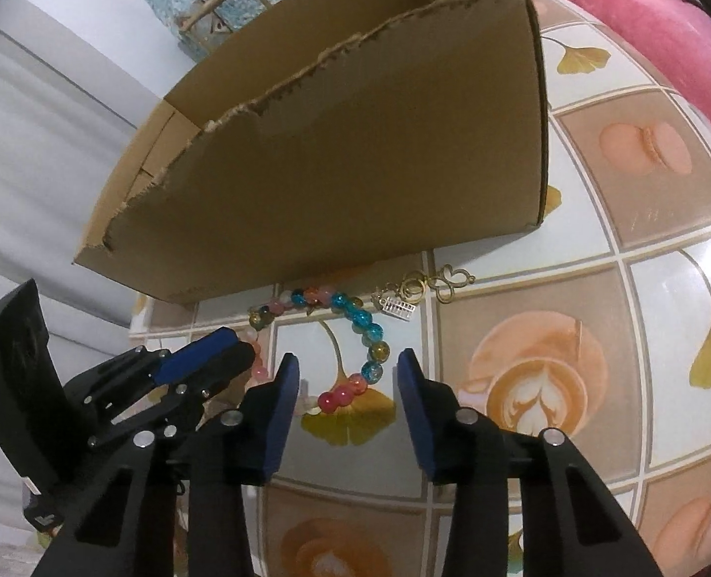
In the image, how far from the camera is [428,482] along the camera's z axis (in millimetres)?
111

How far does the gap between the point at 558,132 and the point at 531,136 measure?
0.092m

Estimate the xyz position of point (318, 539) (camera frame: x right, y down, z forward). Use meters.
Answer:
(-0.018, 0.133, 0.119)

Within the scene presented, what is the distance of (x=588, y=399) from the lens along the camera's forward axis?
9.1 cm

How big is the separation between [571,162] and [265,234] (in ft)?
0.542

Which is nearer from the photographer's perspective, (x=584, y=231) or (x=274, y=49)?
(x=584, y=231)

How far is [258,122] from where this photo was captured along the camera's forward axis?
75 millimetres

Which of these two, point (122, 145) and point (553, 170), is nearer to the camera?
point (553, 170)

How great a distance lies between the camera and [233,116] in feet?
0.235

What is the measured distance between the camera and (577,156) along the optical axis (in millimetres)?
121

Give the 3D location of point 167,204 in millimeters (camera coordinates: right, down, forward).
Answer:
(-79, -36, 108)

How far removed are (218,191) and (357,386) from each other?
106 mm

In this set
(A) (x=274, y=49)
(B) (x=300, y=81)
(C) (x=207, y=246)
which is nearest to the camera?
(B) (x=300, y=81)

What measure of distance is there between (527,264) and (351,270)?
0.310ft

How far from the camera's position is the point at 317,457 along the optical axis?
0.139m

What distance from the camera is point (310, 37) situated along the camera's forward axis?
0.668 feet

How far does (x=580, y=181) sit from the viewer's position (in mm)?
118
